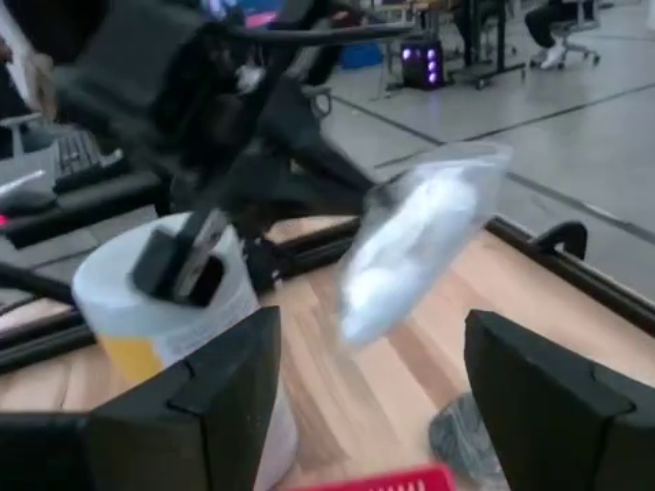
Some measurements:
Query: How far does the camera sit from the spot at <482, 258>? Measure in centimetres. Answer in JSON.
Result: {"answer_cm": 59.1}
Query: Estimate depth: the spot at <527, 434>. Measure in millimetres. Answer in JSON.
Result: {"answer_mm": 78}
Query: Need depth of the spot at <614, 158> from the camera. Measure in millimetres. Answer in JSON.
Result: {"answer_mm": 2714}
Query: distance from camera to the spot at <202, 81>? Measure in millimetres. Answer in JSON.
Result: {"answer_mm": 205}
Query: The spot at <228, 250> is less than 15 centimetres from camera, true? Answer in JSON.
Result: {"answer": false}
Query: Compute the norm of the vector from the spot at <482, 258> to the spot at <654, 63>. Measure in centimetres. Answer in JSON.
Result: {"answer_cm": 503.8}
